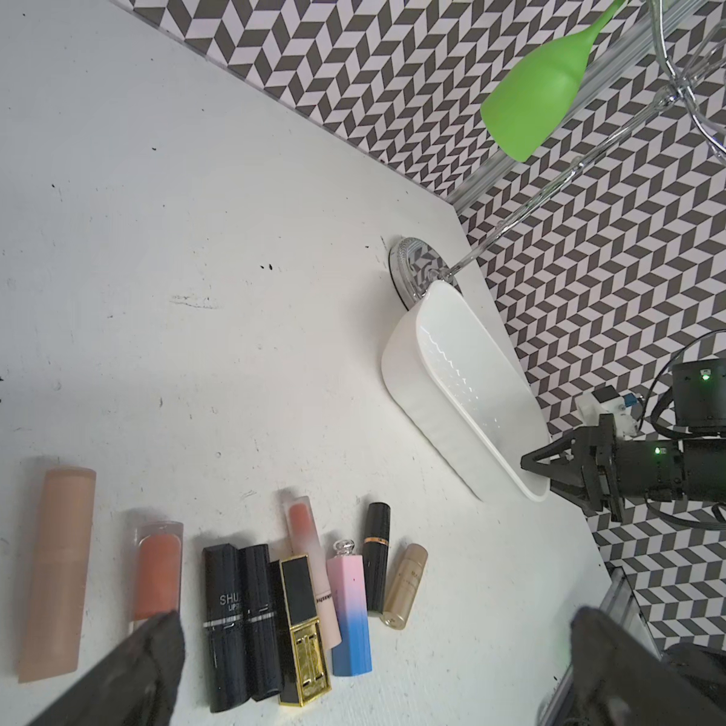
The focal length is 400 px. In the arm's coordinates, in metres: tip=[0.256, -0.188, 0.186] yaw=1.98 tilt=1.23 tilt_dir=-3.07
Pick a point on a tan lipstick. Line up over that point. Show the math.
Tan lipstick: pixel (59, 566)
Spot straight below the gripper: (120, 665)
Gap right in the image ≈ -0.042 m
Gap up in the image ≈ 0.034 m
Image right, in the arm's axes = (cos(yaw), sin(yaw)) = (cos(1.98), sin(1.98)) = (-0.398, 0.917)
Image up, in the arm's axes = (-sin(yaw), cos(yaw)) = (-0.917, -0.398)
Move = gap right × image right + gap up × image up = -0.042 × (-0.398, 0.917) + 0.034 × (-0.917, -0.398) = (-0.014, -0.052) m
Goal = tip + move = (0.256, -0.188) + (-0.014, -0.052) = (0.242, -0.240) m
Length of the move = √((-0.014)² + (-0.052)²) = 0.054 m
Lined up before the move (within 0.02 m)? 0.054 ≥ 0.02, so no
